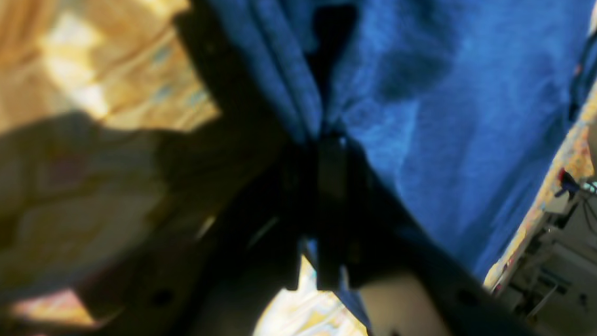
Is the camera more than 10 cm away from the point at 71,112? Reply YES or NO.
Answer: NO
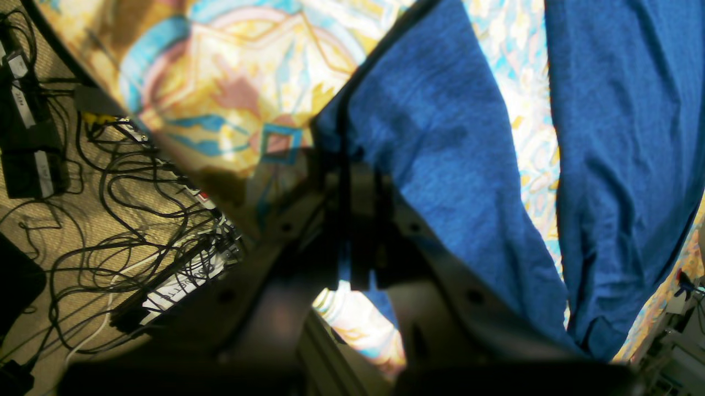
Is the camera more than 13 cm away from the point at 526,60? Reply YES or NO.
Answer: YES
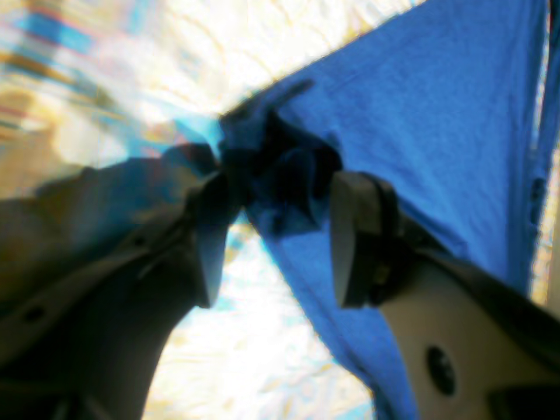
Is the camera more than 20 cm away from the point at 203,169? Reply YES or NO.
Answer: NO
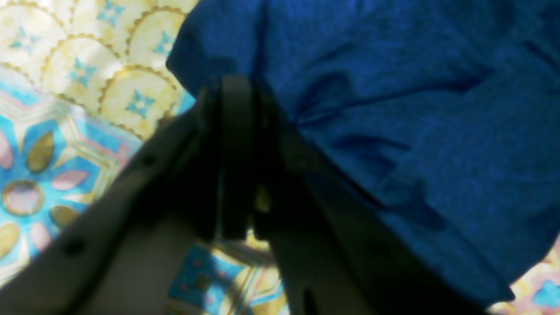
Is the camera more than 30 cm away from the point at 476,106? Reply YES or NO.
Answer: NO
